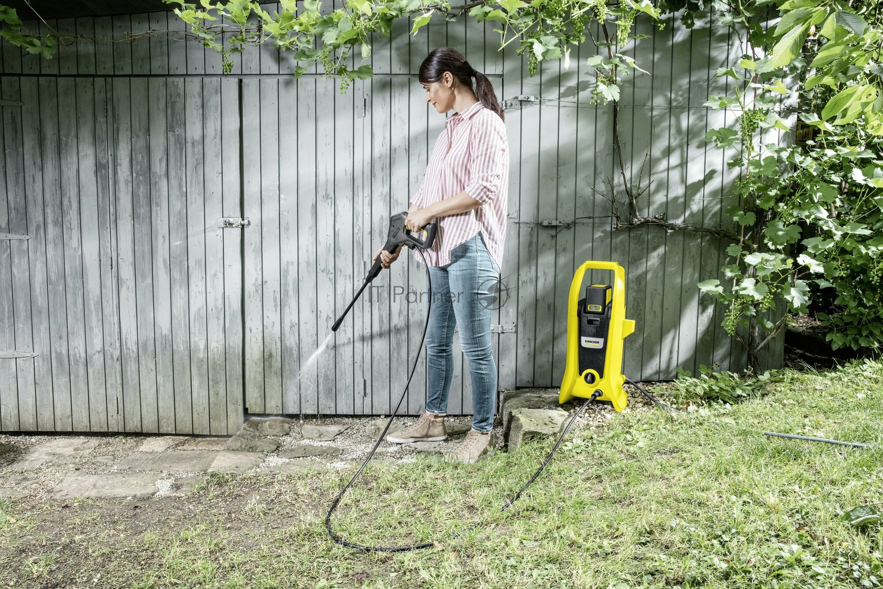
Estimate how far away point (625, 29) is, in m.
2.656
